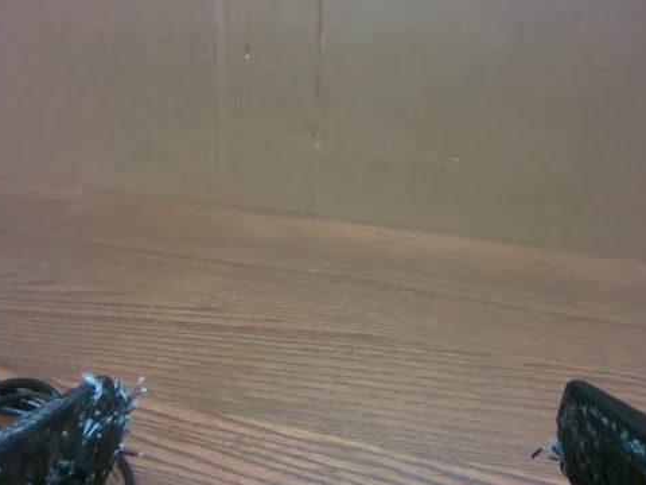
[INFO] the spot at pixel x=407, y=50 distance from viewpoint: 0.538 metres
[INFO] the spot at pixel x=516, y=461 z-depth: 0.288 metres
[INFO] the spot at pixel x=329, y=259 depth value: 0.537 metres
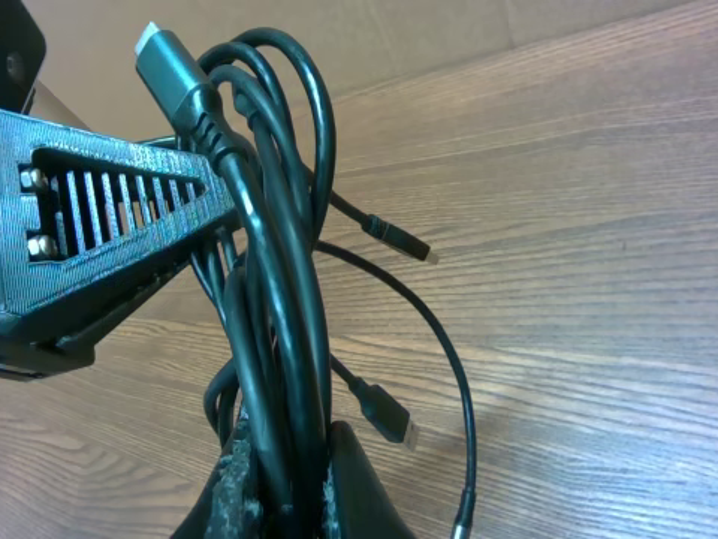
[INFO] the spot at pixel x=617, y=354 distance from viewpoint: 0.351 metres
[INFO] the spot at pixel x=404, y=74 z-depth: 0.646 metres
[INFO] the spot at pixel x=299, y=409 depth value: 0.082 metres
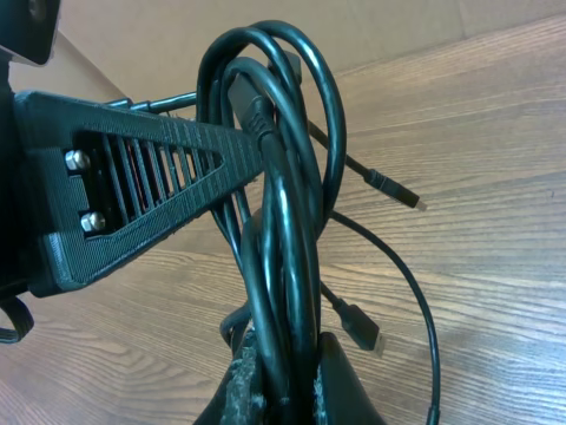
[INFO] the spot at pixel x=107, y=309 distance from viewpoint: 0.663 metres
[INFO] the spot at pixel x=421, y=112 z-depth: 0.511 metres
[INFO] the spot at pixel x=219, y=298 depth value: 0.529 metres
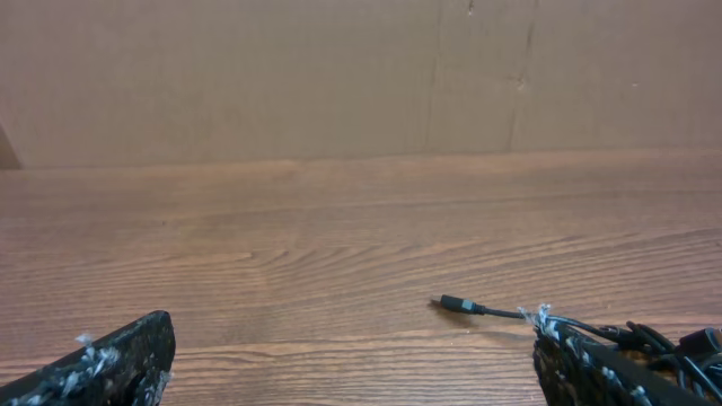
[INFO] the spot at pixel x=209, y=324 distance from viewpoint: 0.313 metres
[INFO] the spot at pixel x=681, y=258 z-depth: 0.383 metres
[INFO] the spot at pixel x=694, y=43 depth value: 0.578 metres
